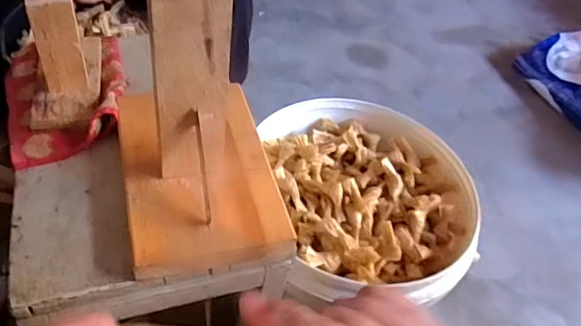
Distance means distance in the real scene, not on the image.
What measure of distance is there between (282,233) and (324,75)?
104.7 cm

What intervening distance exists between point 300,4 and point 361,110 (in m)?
0.997

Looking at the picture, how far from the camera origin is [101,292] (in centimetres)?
42.0

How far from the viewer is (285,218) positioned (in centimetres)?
46.3

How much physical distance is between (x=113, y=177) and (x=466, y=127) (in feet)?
3.474

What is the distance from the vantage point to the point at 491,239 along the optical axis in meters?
1.134

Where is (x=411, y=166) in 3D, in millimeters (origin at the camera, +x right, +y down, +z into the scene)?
(159, 3, 750)

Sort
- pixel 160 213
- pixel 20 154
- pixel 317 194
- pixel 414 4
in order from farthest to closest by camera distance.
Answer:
pixel 414 4, pixel 317 194, pixel 20 154, pixel 160 213

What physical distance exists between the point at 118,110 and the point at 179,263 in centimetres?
19.0

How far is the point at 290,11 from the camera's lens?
5.338ft

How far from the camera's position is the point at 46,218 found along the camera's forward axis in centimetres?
45.7

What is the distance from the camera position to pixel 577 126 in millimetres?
1363

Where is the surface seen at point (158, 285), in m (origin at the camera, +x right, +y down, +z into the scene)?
(-0.118, 0.108, 0.446)

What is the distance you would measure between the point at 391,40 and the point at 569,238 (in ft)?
2.148

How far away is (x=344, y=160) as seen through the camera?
30.43 inches

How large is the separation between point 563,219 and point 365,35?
668 millimetres

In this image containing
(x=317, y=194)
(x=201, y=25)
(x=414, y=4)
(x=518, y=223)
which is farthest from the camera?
(x=414, y=4)

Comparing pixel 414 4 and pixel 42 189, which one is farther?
pixel 414 4

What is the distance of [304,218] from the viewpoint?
645 mm

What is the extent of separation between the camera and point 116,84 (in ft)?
1.868

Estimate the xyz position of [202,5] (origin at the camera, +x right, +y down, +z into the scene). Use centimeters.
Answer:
(-6.2, -11.0, 34.5)
